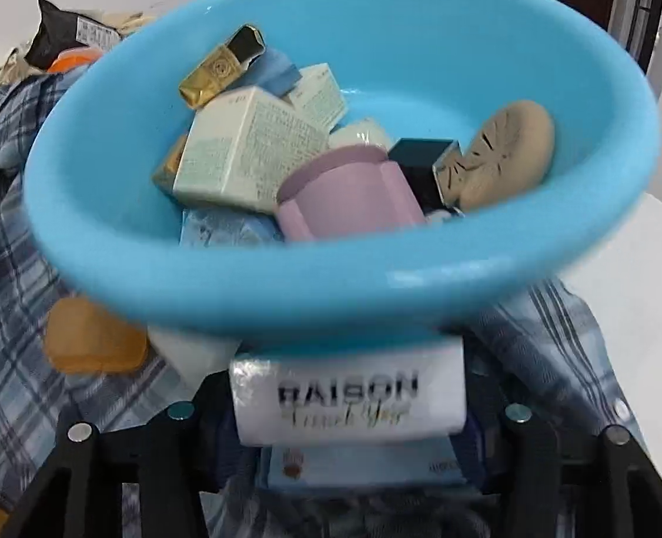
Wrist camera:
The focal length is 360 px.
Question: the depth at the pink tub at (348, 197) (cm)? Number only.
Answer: 15.2

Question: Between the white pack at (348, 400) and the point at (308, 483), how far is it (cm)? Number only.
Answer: 5.7

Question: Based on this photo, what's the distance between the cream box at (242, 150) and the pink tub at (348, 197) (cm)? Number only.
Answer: 5.5

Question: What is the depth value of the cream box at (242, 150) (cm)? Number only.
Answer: 15.9

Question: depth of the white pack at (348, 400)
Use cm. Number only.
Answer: 7.9

